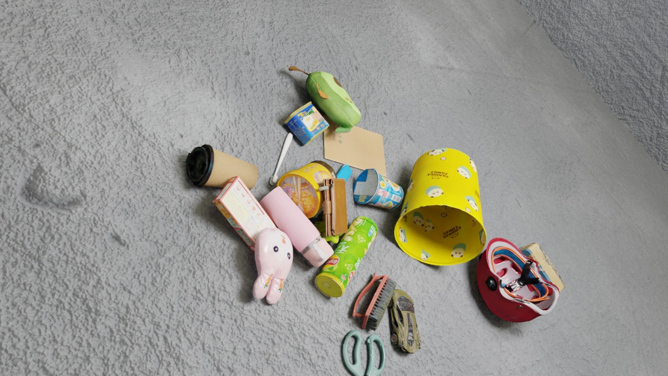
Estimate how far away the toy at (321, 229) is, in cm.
117.3
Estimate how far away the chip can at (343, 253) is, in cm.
113.8
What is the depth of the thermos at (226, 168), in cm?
104.8
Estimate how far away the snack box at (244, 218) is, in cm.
102.3
